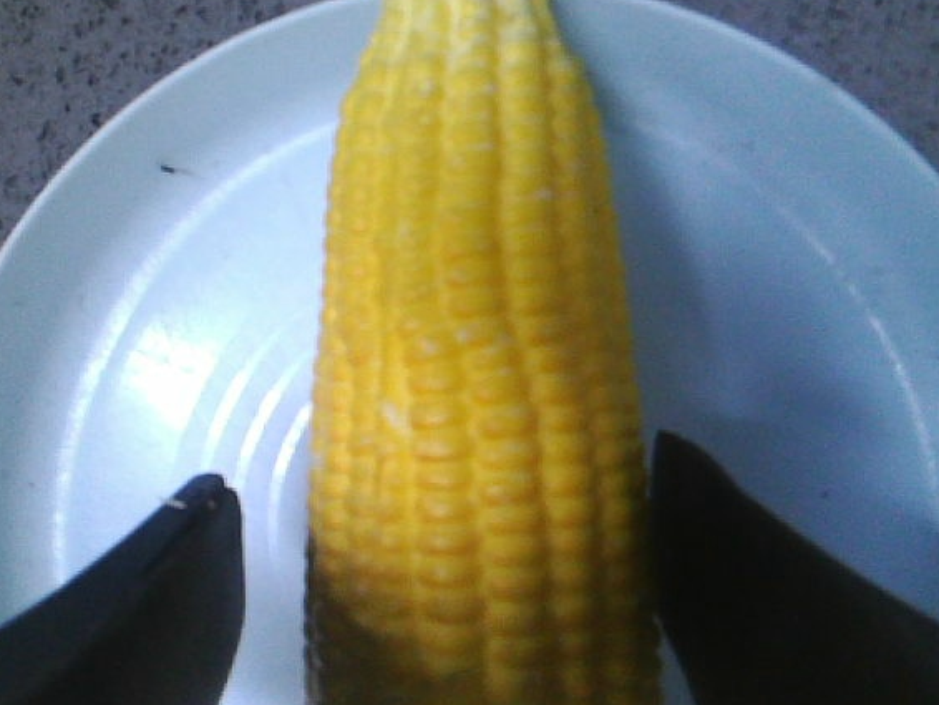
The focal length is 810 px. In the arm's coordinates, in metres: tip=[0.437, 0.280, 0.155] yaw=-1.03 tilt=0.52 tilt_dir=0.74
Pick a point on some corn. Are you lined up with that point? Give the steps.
Corn: pixel (478, 589)
Going straight down, the gripper lands at: (455, 528)
Gap right in the image ≈ 0.005 m
Gap up in the image ≈ -0.005 m
Image right, in the arm's axes = (cos(yaw), sin(yaw)) = (cos(-1.03), sin(-1.03)) = (0.515, -0.857)
Image up, in the arm's axes = (-sin(yaw), cos(yaw)) = (0.857, 0.515)
Move = gap right · image right + gap up · image up = 0.005 · (0.515, -0.857) + (-0.005) · (0.857, 0.515) = (-0.002, -0.007) m
New position = tip + move = (0.437, 0.280) + (-0.002, -0.007) = (0.435, 0.273) m
Distance to move = √((-0.002)² + (-0.007)²) = 0.007 m
Lined up (within 0.02 m)? 0.007 < 0.02, so yes
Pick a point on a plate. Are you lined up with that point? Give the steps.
Plate: pixel (131, 355)
Going straight down, the gripper lands at: (455, 528)
Gap right in the image ≈ -0.061 m
Gap up in the image ≈ 0.028 m
Image right, in the arm's axes = (cos(yaw), sin(yaw)) = (cos(-1.03), sin(-1.03)) = (0.515, -0.857)
Image up, in the arm's axes = (-sin(yaw), cos(yaw)) = (0.857, 0.515)
Move = gap right · image right + gap up · image up = -0.061 · (0.515, -0.857) + 0.028 · (0.857, 0.515) = (-0.007, 0.067) m
New position = tip + move = (0.437, 0.280) + (-0.007, 0.067) = (0.430, 0.347) m
Distance to move = √((-0.007)² + 0.067²) = 0.067 m
Lined up (within 0.02 m)? 0.067 ≥ 0.02, so no
